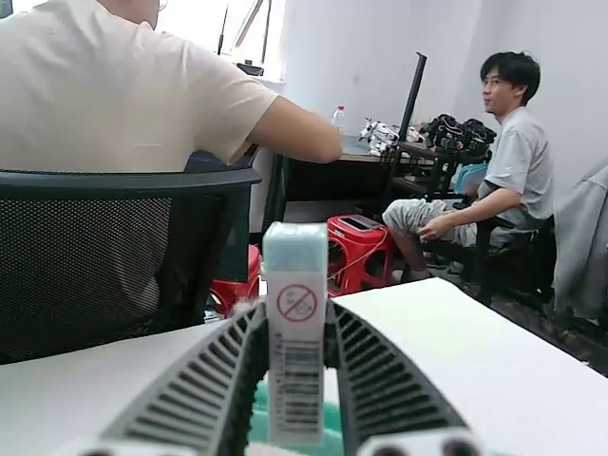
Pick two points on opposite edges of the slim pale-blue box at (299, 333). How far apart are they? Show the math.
Real size ≈ 1.5 cm
Edges: (269, 333), (323, 333)
Size in the image = 323 − 269 = 54 px
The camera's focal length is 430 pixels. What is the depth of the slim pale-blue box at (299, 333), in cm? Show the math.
Depth = focal length × real size / size in the image = 430 × 1.5 / 54 = 11.9 cm
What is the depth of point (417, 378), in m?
0.094
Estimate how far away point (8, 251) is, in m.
0.440
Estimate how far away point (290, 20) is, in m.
2.589
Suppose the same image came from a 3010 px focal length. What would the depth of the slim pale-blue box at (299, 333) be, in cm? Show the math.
Depth = focal length × real size / size in the image = 3010 × 1.5 / 54 = 83.6 cm
